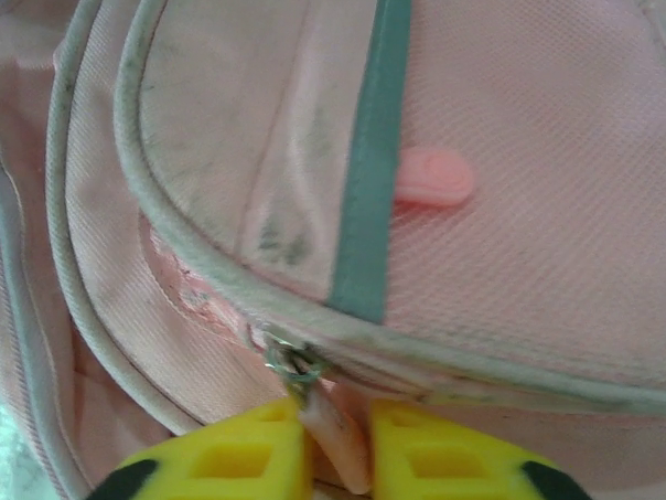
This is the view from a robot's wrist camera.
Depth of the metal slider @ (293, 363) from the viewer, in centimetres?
7.5cm
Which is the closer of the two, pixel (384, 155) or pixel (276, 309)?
pixel (276, 309)
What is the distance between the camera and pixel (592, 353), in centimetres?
8.5cm
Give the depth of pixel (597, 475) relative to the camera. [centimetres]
10.3cm
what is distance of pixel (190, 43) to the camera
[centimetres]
9.8cm
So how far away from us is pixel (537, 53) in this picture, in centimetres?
12.2cm
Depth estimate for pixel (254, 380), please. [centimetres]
9.9cm
